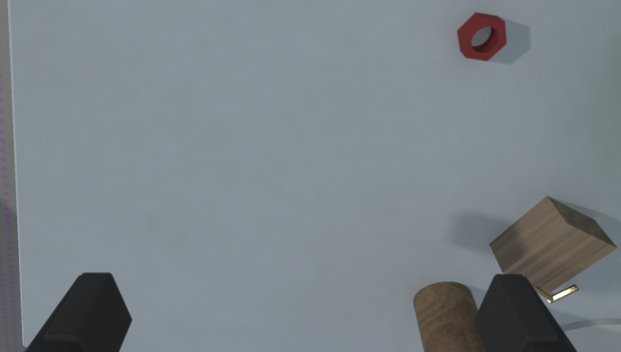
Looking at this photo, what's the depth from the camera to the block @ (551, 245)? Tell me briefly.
The distance between the lens and the block @ (551, 245) is 6.4in.
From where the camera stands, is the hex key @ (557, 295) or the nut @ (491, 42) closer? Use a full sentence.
Between the hex key @ (557, 295) and the nut @ (491, 42), the one closer to the camera is the nut.
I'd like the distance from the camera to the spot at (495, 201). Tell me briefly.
The scene depth at the spot at (495, 201) is 6.7in.
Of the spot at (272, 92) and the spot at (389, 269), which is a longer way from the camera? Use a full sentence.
From the camera's viewpoint, the farther of the spot at (272, 92) and the spot at (389, 269) is the spot at (389, 269).
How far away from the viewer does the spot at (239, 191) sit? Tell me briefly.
The spot at (239, 191) is at a depth of 6.7in.
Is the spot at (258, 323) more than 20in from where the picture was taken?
No.
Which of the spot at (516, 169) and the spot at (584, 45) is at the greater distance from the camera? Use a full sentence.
For the spot at (516, 169) versus the spot at (584, 45), the deeper object is the spot at (516, 169).
